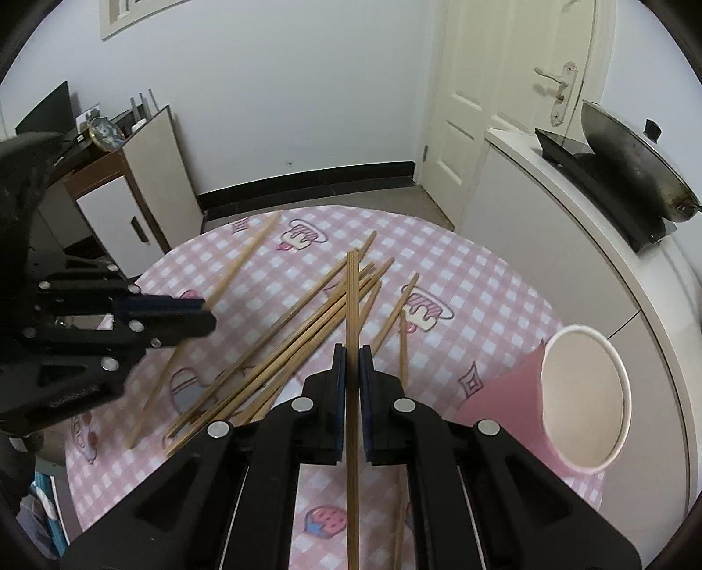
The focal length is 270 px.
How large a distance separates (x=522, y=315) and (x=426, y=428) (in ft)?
0.747

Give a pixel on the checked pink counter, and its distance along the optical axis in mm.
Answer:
[483, 281], 261 mm

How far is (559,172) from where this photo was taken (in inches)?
12.73

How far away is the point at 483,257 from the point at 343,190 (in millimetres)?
1415

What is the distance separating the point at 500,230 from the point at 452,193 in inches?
39.75

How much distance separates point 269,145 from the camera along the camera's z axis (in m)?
1.297

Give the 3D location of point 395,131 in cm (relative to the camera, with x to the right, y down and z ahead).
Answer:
(26.5, -90.6, 139.8)

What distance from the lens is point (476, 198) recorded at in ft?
1.600

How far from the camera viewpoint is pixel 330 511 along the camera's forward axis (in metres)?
0.137

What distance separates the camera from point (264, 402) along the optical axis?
18.2cm

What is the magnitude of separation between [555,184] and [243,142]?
142.5 centimetres

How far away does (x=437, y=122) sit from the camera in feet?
4.059

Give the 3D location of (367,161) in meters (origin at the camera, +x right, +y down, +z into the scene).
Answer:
(0.103, -0.757, 1.532)

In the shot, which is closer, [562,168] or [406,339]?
[406,339]

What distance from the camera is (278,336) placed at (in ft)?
0.723

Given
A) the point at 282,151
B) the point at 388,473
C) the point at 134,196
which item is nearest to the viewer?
the point at 388,473

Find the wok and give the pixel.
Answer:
(636, 171)

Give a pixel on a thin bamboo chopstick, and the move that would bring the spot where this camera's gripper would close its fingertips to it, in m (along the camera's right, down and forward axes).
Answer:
(352, 307), offset (0.000, -0.026, 0.006)

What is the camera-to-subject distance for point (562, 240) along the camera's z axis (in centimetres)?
30.7

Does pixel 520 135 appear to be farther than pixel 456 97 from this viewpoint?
No

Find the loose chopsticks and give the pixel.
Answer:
(285, 342)

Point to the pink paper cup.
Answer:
(584, 395)
